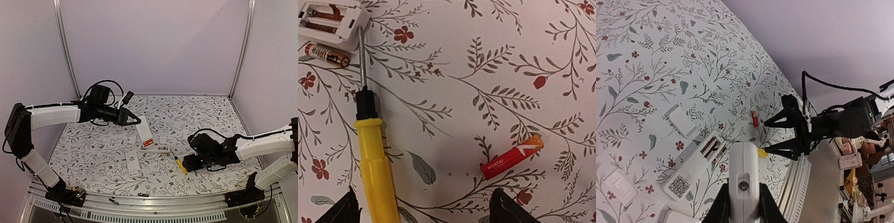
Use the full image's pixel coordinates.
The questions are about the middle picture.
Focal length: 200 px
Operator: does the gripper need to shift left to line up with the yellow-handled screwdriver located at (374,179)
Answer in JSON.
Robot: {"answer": true}
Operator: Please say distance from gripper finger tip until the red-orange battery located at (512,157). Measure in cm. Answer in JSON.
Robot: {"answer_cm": 5.8}
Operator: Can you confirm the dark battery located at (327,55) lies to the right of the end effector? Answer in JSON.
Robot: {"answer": false}
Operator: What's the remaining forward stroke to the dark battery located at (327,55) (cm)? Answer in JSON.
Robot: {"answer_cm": 7.2}
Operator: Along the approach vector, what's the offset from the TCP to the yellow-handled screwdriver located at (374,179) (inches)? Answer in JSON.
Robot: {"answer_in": 0.7}
